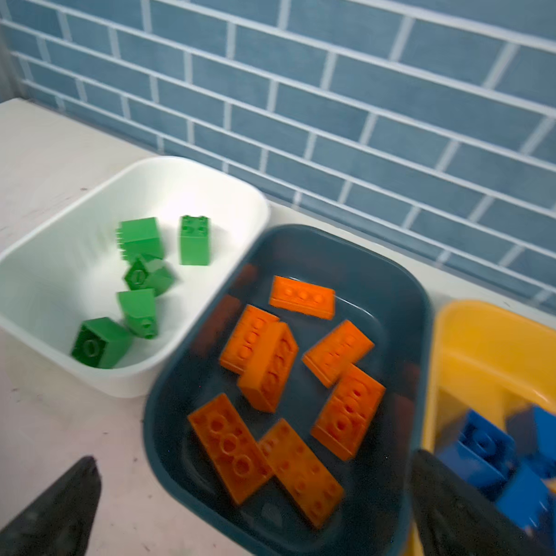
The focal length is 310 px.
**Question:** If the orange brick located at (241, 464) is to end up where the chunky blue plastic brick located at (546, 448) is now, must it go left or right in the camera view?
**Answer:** right

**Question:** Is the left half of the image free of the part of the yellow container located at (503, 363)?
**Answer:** yes

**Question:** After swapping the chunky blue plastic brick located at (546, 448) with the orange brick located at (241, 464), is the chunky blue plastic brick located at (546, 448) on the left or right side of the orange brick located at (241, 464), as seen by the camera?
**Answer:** left

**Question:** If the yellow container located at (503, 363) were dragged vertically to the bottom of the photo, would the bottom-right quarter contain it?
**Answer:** yes

